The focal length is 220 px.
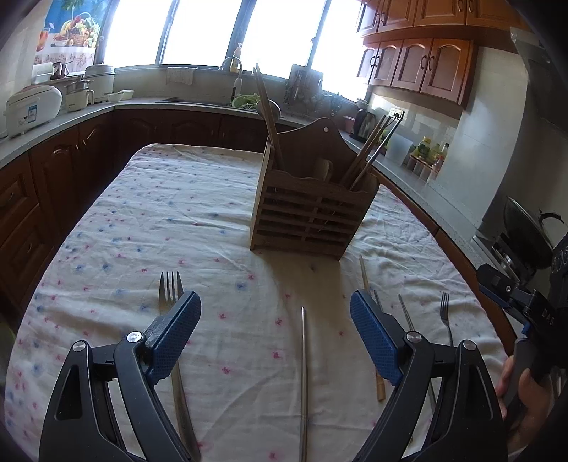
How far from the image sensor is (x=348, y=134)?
1397 millimetres

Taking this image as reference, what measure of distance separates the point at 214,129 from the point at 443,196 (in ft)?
4.168

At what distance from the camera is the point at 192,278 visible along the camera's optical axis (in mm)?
235

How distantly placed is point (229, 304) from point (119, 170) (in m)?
1.442

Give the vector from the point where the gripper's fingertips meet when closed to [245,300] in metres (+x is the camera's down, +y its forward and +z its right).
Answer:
(0.038, 0.101, -0.030)

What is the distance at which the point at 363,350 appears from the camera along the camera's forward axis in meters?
0.208

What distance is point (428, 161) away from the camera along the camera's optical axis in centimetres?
106.1

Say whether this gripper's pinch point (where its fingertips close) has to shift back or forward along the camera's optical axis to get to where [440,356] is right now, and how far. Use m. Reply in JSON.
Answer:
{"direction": "back", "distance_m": 0.075}

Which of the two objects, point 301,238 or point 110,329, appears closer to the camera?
point 110,329

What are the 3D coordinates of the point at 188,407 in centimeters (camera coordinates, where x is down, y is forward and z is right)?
(14.1, 12.6, -6.8)

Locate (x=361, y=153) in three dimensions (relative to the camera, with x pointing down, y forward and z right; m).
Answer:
(-0.116, 0.289, 0.130)

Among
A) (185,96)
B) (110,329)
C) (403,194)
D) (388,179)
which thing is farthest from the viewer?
(185,96)

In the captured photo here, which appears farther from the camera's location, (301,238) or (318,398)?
(301,238)

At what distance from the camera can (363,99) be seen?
67.31 inches

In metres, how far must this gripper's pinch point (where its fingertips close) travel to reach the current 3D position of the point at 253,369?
0.099

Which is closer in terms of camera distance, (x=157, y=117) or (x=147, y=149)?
(x=147, y=149)

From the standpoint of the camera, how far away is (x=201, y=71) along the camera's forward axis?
1.300 metres

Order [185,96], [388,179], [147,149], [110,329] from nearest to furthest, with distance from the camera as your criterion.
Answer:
[110,329]
[147,149]
[388,179]
[185,96]

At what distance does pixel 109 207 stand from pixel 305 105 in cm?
156.0

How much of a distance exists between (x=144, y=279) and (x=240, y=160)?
0.409 m

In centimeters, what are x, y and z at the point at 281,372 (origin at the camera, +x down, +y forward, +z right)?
(12.9, 17.4, 0.8)

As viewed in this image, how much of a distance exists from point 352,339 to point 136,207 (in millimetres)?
362

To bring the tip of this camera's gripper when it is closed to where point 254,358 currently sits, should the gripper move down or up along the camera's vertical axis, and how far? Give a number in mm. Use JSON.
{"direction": "down", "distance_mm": 81}

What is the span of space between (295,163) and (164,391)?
30.3 cm

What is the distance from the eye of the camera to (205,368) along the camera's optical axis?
159 millimetres

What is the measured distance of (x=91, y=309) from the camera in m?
0.158

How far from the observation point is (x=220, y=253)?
278mm
